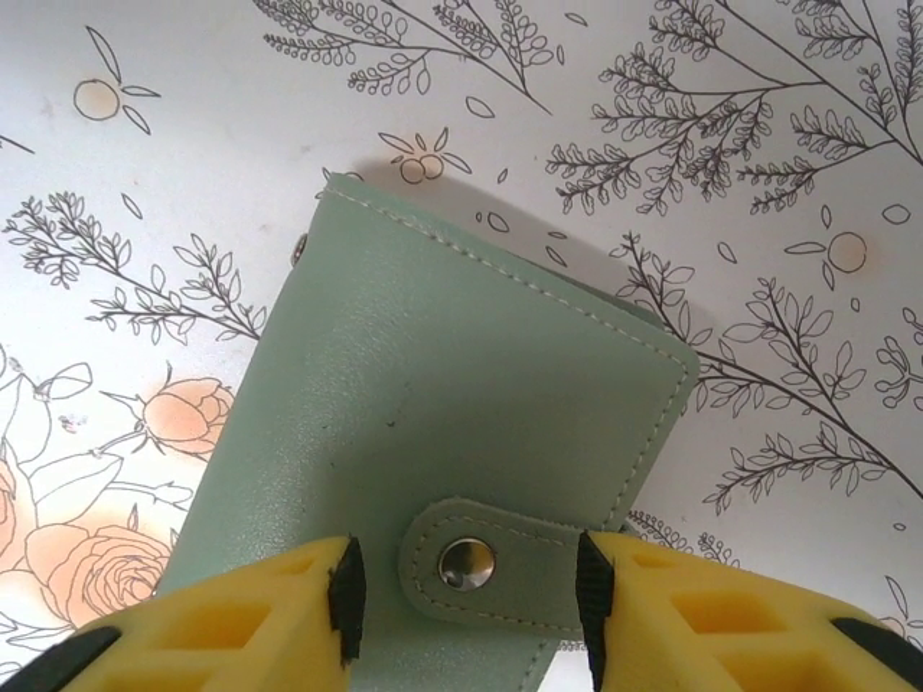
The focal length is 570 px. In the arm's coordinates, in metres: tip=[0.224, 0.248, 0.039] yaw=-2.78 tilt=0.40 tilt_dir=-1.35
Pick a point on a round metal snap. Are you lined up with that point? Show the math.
Round metal snap: pixel (465, 564)
Where the gripper would land: (470, 548)
Gap right in the image ≈ -0.001 m
Gap up in the image ≈ -0.003 m
Image right, in the arm's axes = (cos(yaw), sin(yaw)) = (cos(-2.78), sin(-2.78)) = (-0.935, -0.354)
Image up, in the arm's axes = (-sin(yaw), cos(yaw)) = (0.354, -0.935)
Move = gap right · image right + gap up · image up = -0.001 · (-0.935, -0.354) + (-0.003) · (0.354, -0.935) = (0.000, 0.003) m
Target = tip + move = (0.224, 0.248) + (0.000, 0.003) = (0.224, 0.251) m
Length of the move = √(0.000² + 0.003²) = 0.003 m
Lined up (within 0.02 m)? 0.003 < 0.02, so yes
